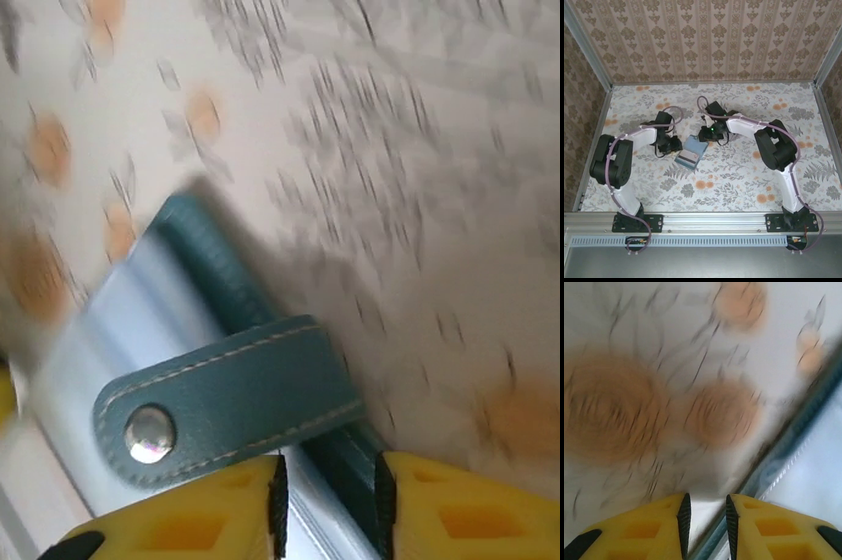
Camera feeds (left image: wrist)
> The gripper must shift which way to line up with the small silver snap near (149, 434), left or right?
left
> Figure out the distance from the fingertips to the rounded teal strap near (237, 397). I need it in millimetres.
24 mm
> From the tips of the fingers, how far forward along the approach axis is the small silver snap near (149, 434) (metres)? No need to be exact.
0.01 m
